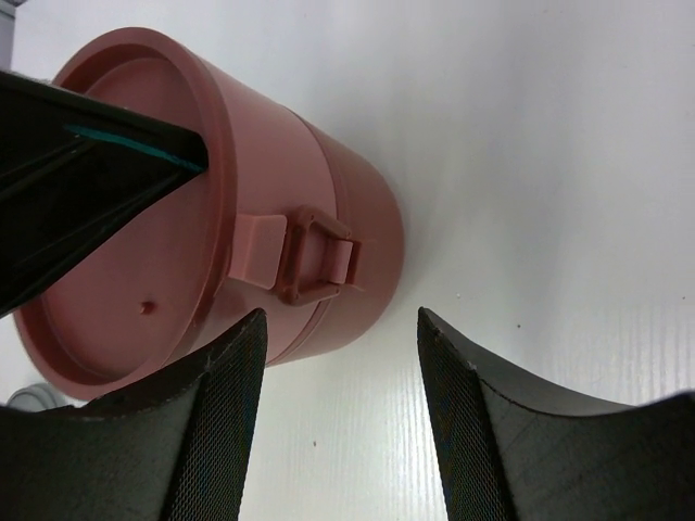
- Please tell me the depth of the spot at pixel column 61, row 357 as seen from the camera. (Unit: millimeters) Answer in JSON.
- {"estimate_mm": 179}
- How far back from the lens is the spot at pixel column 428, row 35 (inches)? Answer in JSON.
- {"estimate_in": 10.9}
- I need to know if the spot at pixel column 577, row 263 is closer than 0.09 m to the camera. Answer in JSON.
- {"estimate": false}
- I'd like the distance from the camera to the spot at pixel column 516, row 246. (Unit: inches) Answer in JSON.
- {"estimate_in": 9.5}
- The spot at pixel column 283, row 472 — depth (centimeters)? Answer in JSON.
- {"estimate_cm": 31.0}
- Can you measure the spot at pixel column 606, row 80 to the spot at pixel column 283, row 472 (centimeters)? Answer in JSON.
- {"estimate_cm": 32.3}
